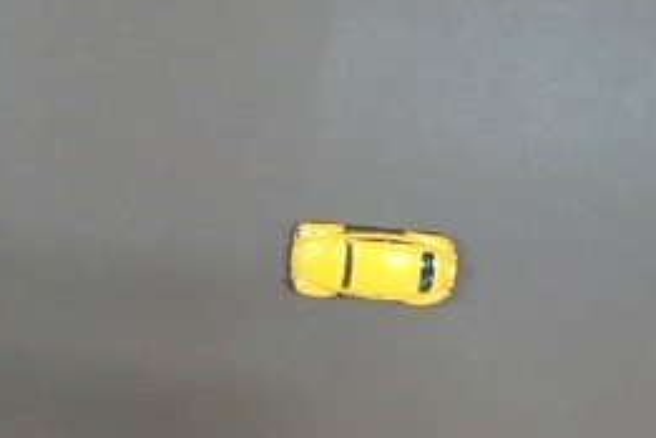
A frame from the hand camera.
Judging by the image, how wide do you think the car located at (373, 265) is? (in inches) Digits only. 1.7
Give the depth of the car located at (373, 265) relative to the camera. (in inches) Digits only. 23.6
How long is the car located at (373, 265)? (in inches) Digits only. 4.2
